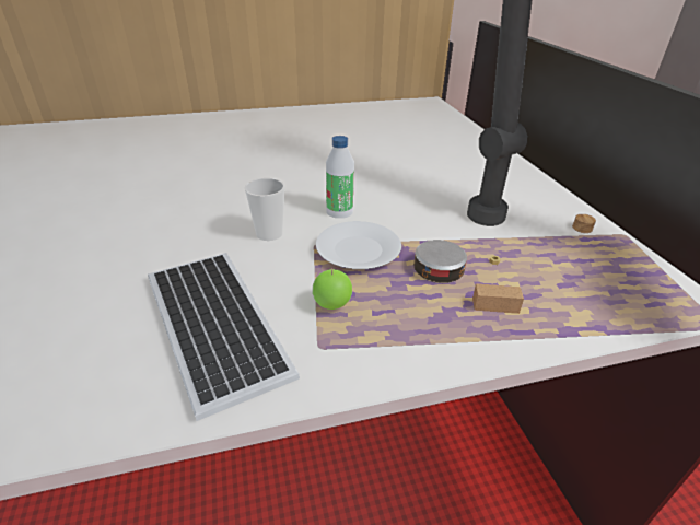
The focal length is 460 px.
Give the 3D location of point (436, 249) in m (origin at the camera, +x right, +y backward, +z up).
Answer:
(0.144, -0.768, 0.021)

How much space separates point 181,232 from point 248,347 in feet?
1.164

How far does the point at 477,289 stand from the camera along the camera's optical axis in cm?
69.3

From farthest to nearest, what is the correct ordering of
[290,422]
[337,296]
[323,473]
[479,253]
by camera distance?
[323,473] > [479,253] > [337,296] > [290,422]

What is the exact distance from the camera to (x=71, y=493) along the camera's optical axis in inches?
54.47

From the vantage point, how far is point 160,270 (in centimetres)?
74.5

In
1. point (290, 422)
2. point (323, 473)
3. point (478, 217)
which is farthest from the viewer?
point (323, 473)

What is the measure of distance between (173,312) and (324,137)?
0.752 m

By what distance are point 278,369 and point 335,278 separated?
6.21 inches

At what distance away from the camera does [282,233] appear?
86.6 cm

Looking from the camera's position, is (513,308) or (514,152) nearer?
(513,308)

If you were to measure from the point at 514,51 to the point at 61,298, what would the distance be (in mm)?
808

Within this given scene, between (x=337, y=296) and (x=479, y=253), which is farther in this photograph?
(x=479, y=253)

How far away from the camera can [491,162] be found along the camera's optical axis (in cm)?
84.2

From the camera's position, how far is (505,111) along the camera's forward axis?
78.7 cm

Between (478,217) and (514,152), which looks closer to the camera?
(514,152)

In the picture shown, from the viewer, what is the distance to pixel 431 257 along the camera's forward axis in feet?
2.459

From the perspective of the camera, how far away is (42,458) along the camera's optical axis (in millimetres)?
497

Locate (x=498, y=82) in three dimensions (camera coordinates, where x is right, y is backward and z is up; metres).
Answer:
(0.249, -0.777, 0.302)

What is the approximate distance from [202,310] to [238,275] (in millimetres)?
94

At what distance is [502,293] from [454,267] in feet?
0.283

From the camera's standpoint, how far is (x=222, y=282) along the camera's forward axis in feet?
2.360

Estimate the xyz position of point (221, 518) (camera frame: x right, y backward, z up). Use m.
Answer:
(-0.370, -1.333, -0.739)
